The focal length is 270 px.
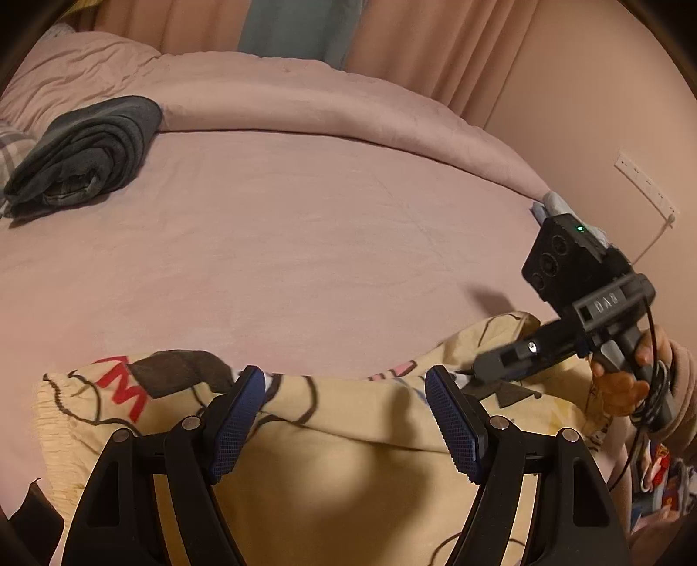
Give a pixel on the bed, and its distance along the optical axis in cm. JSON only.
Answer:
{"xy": [304, 243], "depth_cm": 22.1}

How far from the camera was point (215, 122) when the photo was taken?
1.108 ft

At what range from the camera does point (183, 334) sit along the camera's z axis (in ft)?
0.449

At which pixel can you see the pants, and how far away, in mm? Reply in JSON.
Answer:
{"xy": [330, 479], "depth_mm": 109}

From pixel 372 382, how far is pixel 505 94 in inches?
73.34

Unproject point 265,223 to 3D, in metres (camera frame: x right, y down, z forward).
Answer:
(-0.073, -0.065, 0.226)

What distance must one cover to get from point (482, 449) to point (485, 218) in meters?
0.429

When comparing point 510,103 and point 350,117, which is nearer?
point 350,117

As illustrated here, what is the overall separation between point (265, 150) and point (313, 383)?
337 mm

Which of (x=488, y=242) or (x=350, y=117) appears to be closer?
(x=488, y=242)

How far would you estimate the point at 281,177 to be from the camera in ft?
0.948

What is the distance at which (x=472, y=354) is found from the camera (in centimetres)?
17.6

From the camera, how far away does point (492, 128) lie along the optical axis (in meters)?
1.259

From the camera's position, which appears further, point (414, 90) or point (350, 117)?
point (414, 90)

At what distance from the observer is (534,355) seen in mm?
152

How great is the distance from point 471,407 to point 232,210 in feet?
0.787

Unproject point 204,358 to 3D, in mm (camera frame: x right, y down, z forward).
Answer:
(-77, 34, 127)

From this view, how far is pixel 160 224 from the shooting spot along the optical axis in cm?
18.8

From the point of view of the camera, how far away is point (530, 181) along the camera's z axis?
2.164ft
